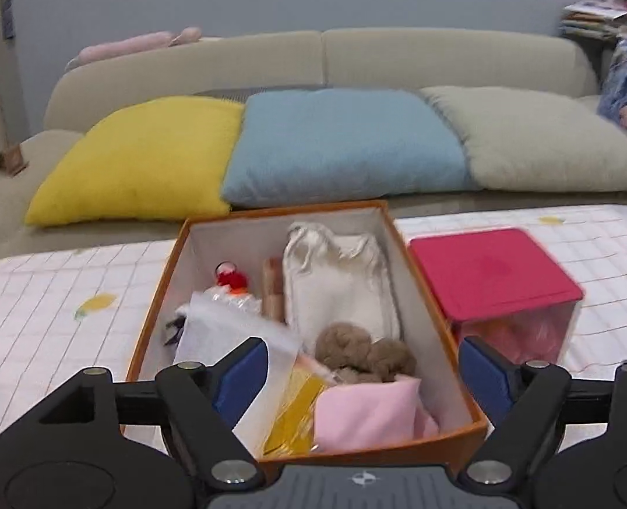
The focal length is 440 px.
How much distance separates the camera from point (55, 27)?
1301 mm

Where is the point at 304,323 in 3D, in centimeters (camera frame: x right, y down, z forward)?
(-0.8, 5.9, 36.8)

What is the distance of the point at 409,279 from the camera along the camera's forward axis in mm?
368

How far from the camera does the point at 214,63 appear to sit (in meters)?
1.27

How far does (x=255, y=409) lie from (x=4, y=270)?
61.1 cm

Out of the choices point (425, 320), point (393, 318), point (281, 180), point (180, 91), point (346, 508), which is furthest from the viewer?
point (180, 91)

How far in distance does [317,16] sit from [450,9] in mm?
483

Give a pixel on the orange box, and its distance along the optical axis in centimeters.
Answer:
(446, 359), 27.5 centimeters

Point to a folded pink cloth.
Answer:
[370, 412]

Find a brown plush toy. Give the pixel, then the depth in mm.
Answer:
(361, 351), 344 mm

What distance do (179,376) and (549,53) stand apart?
160.7 cm

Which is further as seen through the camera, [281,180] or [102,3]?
[102,3]

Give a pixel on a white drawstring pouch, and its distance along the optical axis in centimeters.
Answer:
(338, 284), 41.6 centimeters

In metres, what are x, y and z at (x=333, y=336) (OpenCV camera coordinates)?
(0.016, 0.069, 0.358)

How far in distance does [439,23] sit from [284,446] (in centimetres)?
152.6

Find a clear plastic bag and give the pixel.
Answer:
(233, 327)

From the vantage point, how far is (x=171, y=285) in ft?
1.24

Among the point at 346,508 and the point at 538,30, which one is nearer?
the point at 346,508

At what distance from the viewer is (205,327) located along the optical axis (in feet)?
1.04

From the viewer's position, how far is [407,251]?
36.8cm

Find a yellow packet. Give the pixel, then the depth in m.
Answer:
(296, 406), 0.295 m

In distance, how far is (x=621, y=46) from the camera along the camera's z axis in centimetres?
84.8

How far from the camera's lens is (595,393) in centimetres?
8.1
